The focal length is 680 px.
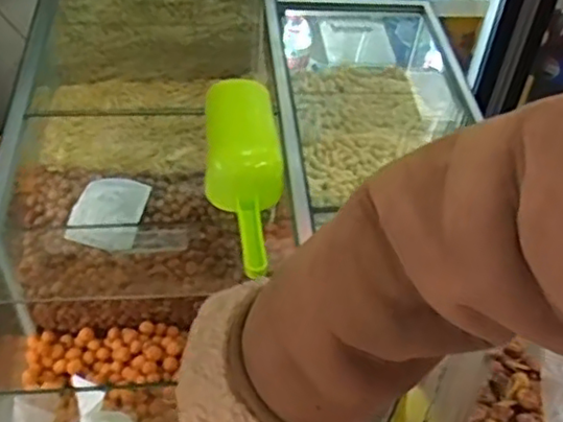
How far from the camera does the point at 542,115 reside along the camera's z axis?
0.887ft

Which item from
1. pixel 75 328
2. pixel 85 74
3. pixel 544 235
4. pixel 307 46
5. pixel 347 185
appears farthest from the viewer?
pixel 307 46

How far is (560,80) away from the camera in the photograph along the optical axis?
1.697 metres

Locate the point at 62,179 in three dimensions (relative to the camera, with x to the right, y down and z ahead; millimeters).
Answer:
(-245, -36, 768)

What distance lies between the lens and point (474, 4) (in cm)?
160.7

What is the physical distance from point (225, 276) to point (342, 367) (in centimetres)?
39.7

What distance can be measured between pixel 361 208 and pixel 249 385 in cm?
12.8

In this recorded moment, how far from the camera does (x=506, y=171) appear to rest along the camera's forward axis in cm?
27.8

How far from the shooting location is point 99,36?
87.3cm

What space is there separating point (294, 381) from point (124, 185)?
0.452 meters

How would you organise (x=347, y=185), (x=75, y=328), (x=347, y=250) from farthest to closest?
(x=347, y=185) > (x=75, y=328) > (x=347, y=250)

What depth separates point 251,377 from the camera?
0.391 metres

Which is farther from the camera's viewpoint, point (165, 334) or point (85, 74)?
point (85, 74)

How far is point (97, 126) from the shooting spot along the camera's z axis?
844 millimetres

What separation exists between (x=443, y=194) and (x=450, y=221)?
1.6 cm

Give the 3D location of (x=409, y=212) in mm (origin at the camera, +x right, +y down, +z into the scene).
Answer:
(59, 1, 310)

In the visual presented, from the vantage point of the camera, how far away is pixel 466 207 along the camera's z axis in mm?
288

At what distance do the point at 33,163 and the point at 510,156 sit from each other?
24.84 inches

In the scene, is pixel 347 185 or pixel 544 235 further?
pixel 347 185

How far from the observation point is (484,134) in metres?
0.302

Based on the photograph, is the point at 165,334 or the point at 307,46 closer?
the point at 165,334

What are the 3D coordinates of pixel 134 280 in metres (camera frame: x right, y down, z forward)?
(-0.155, 0.073, 0.724)

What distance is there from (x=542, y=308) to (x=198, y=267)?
49.9 centimetres
